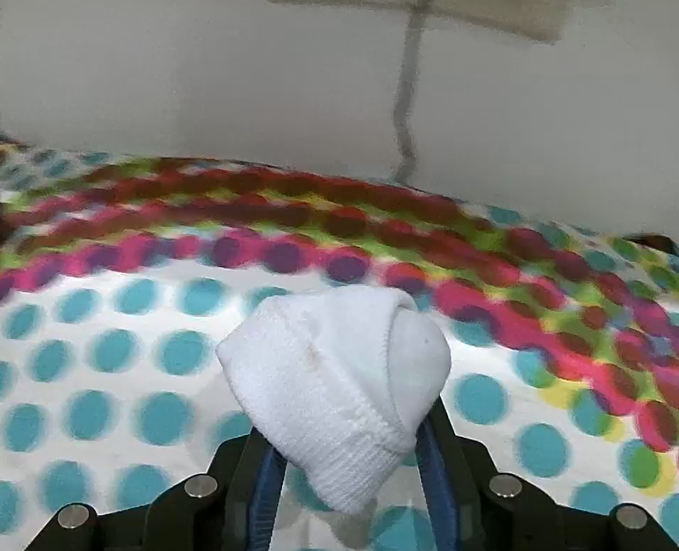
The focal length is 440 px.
How far away from the viewer does the surface at (265, 520) sit (millimetres)? Answer in a sentence.
The camera sees the surface at (265, 520) at a depth of 79 mm.
Which is the closer of the two, the surface at (111, 210) or the surface at (652, 440)? Answer in a sentence.
In the comparison between the surface at (111, 210) and the surface at (652, 440), the closer to the camera is the surface at (652, 440).
The surface at (567, 1) — depth (millimetres)? Answer in a sentence.
Looking through the camera, the surface at (567, 1) is about 173 mm away.
Roughly how far is the surface at (654, 212) from the surface at (265, 520) in the actual scene (millimetres)? Answer in a sentence.
The real-world distance between the surface at (654, 212) and the surface at (265, 520) is approximately 300 mm.
What is the depth value of the surface at (352, 14) (millimetres)? Answer in a sentence.
The picture puts the surface at (352, 14) at a depth of 212 mm.
